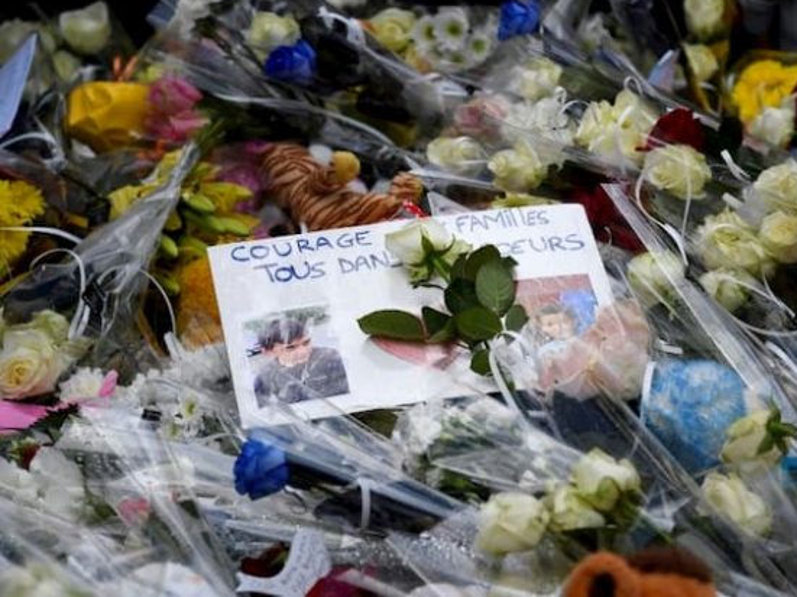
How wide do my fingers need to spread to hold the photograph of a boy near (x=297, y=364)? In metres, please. I'd estimate 0.07 meters.
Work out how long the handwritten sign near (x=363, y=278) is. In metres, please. Roughly 0.30 meters.
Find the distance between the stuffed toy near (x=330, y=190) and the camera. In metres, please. I'd estimate 1.68 meters.
